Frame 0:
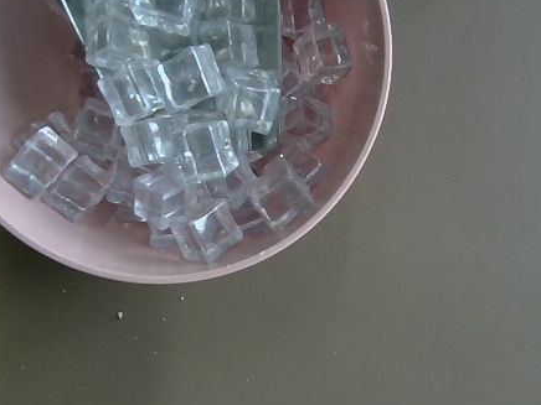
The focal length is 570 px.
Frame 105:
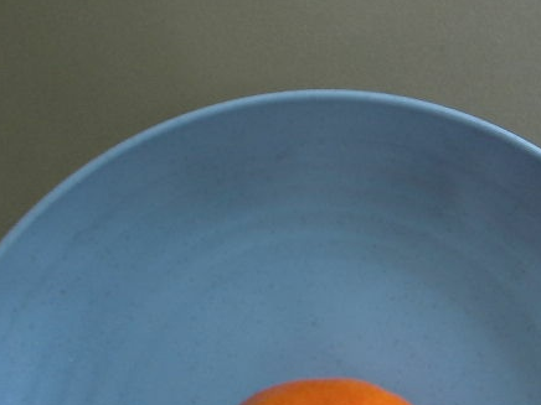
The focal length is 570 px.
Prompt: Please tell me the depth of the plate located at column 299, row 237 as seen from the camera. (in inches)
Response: 7.1

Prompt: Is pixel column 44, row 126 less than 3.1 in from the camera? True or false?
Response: False

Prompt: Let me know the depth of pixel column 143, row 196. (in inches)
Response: 6.5

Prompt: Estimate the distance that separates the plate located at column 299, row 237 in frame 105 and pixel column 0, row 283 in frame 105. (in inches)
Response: 3.4

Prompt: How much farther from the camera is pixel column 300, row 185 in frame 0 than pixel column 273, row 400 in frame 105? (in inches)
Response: 4.8

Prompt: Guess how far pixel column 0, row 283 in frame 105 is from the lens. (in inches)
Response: 6.1

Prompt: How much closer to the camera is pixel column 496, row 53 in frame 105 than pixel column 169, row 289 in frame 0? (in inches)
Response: 5.6

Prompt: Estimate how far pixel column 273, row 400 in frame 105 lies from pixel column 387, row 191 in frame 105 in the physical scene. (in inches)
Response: 2.8

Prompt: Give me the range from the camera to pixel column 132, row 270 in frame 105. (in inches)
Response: 6.8

